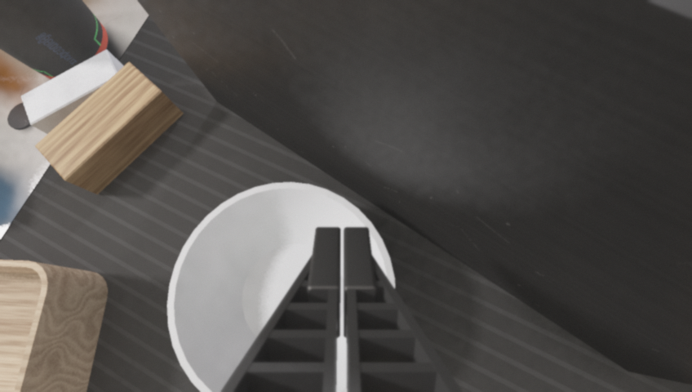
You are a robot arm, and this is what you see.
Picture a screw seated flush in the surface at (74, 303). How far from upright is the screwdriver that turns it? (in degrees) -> 90°.
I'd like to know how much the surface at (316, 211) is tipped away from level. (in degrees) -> 57°.
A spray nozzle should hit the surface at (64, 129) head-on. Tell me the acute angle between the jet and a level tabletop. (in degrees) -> 90°.
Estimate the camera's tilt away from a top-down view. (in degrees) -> 19°.
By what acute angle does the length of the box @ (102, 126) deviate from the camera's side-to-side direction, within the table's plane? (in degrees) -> 48°.
